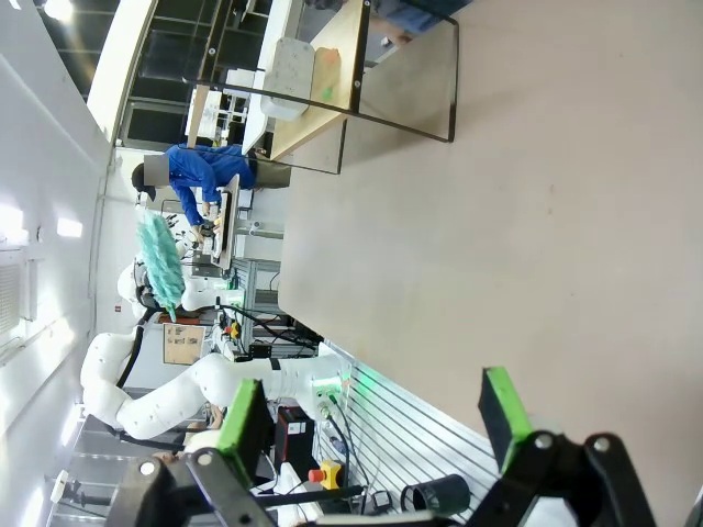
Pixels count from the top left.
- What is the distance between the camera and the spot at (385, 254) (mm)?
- Somewhere near 672 mm.
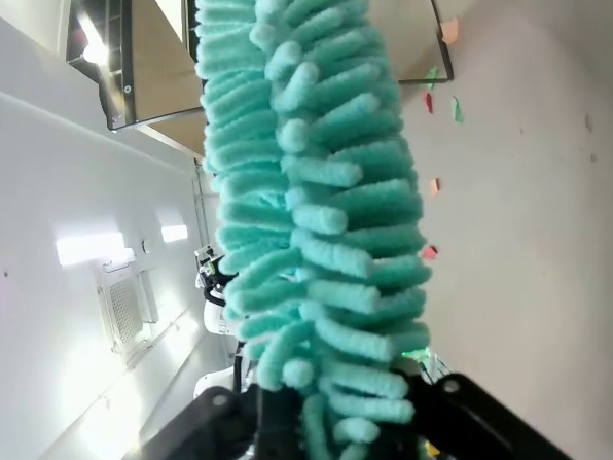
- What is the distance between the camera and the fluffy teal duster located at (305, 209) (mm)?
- Somewhere near 102 mm.
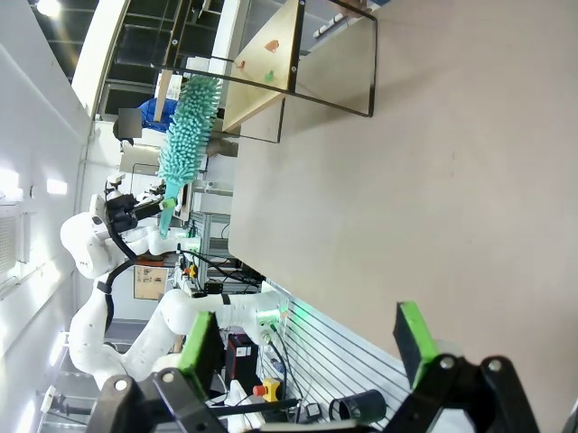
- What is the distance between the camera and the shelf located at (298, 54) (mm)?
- Somewhere near 453 mm.
